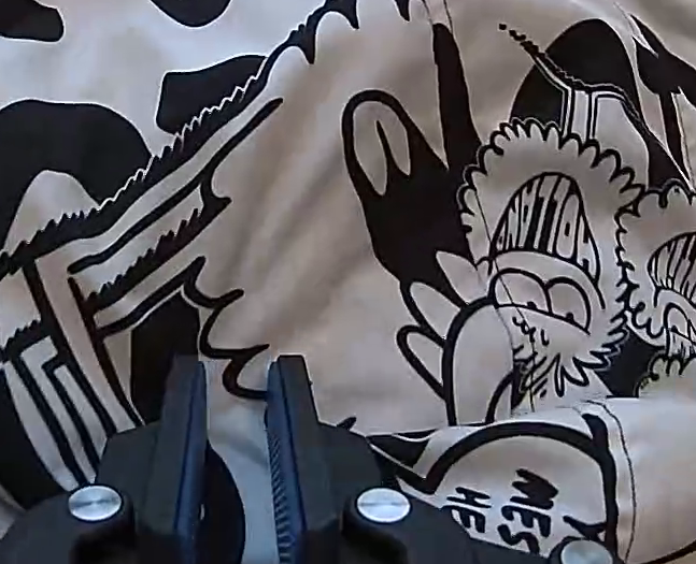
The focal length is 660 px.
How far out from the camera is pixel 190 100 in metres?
0.133

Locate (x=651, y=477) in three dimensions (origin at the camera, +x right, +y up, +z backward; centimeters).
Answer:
(6.4, -4.1, -12.4)

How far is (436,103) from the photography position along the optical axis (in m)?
0.150

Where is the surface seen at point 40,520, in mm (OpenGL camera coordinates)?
(-35, -29, -70)

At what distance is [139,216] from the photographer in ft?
0.396

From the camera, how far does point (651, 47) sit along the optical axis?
191 millimetres

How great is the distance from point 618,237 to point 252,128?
0.318ft

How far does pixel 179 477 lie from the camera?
8.3cm

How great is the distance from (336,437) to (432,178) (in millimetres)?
71

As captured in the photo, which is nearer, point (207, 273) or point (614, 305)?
point (207, 273)

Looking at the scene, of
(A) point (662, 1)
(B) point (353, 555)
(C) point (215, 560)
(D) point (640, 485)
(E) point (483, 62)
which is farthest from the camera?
(A) point (662, 1)

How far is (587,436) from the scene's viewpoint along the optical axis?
125 millimetres

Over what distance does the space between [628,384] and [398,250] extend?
6.7 cm

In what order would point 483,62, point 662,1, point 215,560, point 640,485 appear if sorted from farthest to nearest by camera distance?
point 662,1
point 483,62
point 640,485
point 215,560

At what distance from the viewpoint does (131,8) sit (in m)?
0.144

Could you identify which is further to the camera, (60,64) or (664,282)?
(664,282)

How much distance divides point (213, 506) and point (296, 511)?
0.031 meters

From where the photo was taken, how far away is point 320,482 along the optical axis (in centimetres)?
8.5

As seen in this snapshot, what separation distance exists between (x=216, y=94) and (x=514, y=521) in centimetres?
10.4

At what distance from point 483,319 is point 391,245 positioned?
0.086 feet

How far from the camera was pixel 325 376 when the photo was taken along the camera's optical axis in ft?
0.416

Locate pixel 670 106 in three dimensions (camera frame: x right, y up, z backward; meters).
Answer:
(0.102, 0.051, -0.185)
